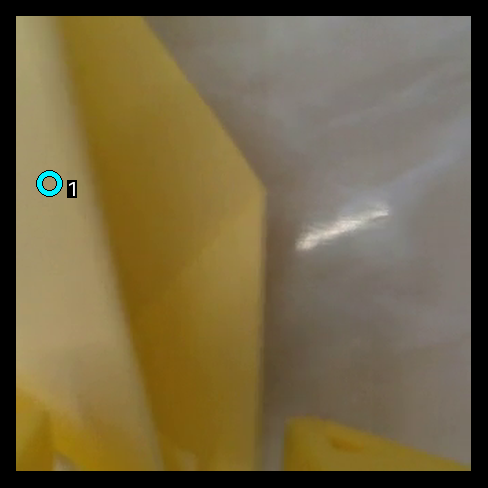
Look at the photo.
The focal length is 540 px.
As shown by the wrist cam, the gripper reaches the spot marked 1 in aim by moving up.
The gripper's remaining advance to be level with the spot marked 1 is 3.0 cm.
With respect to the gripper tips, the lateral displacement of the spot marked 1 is 2.3 cm to the left.
